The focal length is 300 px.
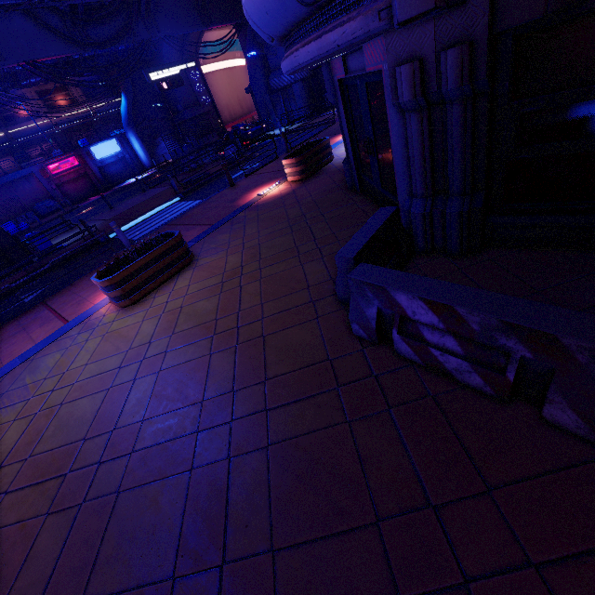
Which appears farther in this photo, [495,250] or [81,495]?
[495,250]

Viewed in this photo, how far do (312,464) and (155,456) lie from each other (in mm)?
1943

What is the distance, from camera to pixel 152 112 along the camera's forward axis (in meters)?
38.0

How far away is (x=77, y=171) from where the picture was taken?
35.2 meters

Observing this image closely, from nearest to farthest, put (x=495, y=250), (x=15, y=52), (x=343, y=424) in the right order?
(x=343, y=424), (x=495, y=250), (x=15, y=52)

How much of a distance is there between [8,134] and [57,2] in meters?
27.9

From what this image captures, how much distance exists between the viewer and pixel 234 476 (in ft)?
9.85

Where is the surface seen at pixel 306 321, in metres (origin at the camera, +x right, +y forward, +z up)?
(0.14, 4.56, -0.36)

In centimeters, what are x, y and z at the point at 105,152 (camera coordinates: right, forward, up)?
(-2337, 3622, 1771)

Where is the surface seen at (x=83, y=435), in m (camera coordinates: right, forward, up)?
(-2.99, 4.14, -1.92)

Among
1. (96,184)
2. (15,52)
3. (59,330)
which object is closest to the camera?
(59,330)

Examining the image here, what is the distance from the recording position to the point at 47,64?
56.2ft

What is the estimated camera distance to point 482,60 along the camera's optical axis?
320 centimetres

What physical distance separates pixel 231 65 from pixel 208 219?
47243 mm

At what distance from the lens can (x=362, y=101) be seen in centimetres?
575

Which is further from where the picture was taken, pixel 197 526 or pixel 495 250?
pixel 495 250

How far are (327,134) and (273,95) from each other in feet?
44.2

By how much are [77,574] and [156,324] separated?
3.85 meters

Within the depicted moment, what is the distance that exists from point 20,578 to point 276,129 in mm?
30664

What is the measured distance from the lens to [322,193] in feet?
29.7

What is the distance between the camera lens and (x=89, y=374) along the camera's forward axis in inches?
209

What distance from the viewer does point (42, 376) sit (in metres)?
5.78

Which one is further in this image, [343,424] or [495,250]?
[495,250]
